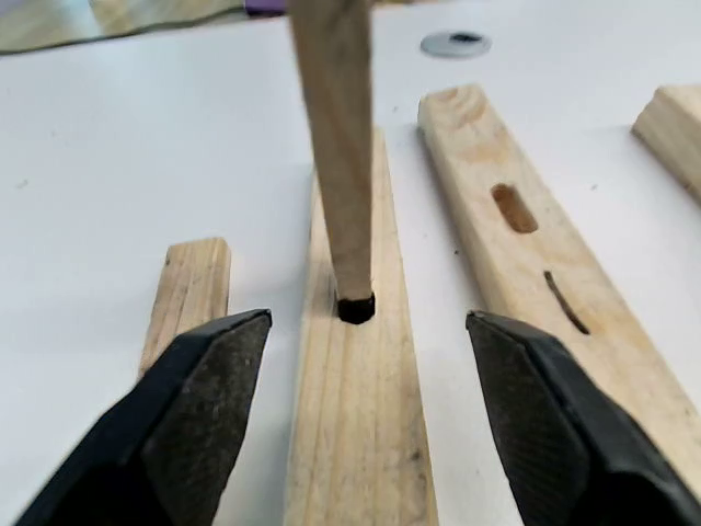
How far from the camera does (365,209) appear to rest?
0.257 feet

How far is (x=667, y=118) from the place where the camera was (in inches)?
7.00

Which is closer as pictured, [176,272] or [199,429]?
[199,429]

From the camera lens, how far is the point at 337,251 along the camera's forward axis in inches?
3.56

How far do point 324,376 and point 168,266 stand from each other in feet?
0.322

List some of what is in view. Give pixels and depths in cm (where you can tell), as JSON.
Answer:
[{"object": "crossbar", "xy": [334, 143]}, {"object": "outer leg", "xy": [357, 415], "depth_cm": 9.9}]

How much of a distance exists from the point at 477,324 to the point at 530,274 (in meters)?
0.051

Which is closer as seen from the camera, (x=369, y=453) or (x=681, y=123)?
(x=369, y=453)

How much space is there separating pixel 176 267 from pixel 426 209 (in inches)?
4.96

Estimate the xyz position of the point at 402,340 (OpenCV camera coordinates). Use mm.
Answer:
(14, 17, 112)

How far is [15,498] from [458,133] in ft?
0.796

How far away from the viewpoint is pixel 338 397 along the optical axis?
4.03 inches

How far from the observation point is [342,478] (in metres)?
0.090

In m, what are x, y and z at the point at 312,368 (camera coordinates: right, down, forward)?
(-0.016, 0.026, 0.108)

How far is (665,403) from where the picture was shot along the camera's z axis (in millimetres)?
94

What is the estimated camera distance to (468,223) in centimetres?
14.6

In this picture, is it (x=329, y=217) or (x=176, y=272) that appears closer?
(x=329, y=217)

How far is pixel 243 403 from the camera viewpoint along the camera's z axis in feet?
0.270
